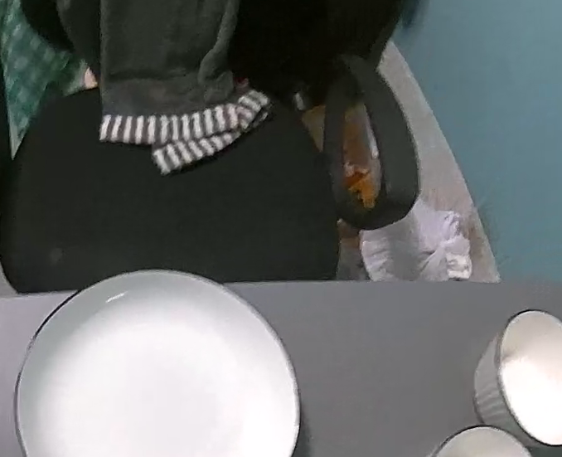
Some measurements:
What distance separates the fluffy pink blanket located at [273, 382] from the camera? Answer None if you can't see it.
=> None
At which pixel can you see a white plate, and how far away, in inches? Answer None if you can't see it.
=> [155, 405], 12.4 in
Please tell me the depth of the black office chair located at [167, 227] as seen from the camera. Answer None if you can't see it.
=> Somewhere near 26.2 in.
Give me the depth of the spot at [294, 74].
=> It's roughly 34.1 in from the lens.
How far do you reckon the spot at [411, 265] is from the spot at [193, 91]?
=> Estimated: 18.2 in.
